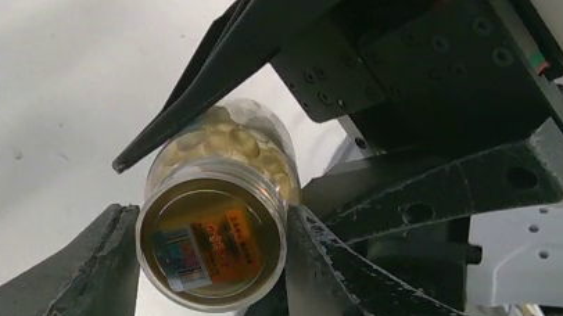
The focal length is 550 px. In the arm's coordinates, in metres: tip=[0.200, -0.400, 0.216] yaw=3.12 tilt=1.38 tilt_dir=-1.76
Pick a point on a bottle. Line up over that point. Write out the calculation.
Bottle: at (222, 182)
Spot straight below the gripper: (213, 215)
Offset right in the image: about -0.009 m
Offset up in the image: about 0.003 m
Image right, in the arm's axes = (cos(yaw), sin(yaw)) = (cos(3.12), sin(3.12)) = (-1.000, 0.022)
Image up, in the arm's axes = (-sin(yaw), cos(yaw)) = (-0.022, -1.000)
Move = offset right * image right + offset up * image up = -0.009 * (-1.000, 0.022) + 0.003 * (-0.022, -1.000) = (0.009, -0.003) m
New position = tip + move = (0.200, -0.400) + (0.009, -0.003) = (0.209, -0.403) m
Length of the move = sqrt(0.009^2 + (-0.003)^2) = 0.009 m
Lined up to begin with (within 0.02 m)? 0.009 < 0.02, so yes
